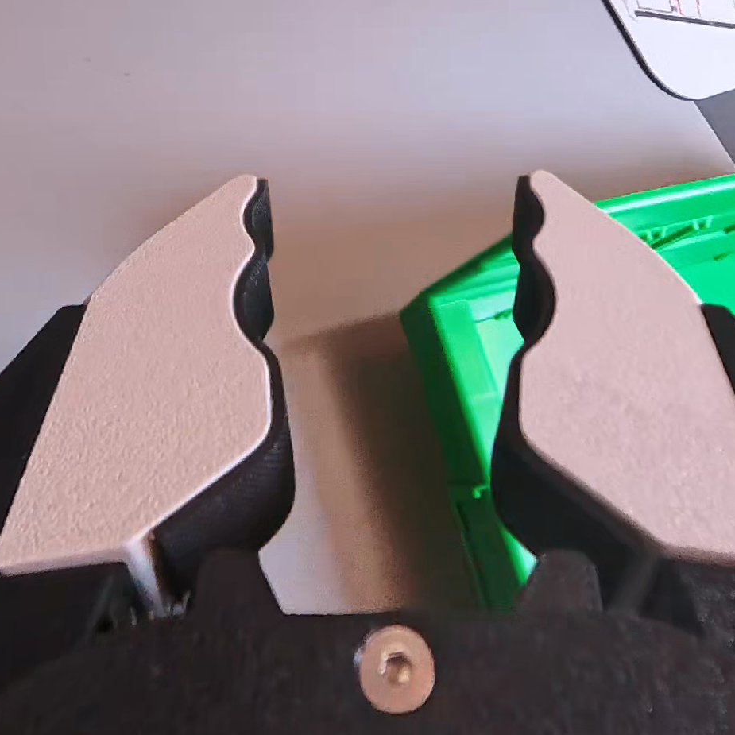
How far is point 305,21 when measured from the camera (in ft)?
0.879

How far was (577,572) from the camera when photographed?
64 millimetres

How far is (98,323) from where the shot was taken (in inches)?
3.58

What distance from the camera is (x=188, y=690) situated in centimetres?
5.6

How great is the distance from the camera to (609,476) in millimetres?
72

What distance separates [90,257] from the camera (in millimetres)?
228

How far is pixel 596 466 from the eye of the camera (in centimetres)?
7.3

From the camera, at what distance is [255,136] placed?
0.832 feet

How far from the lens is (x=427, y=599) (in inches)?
9.86
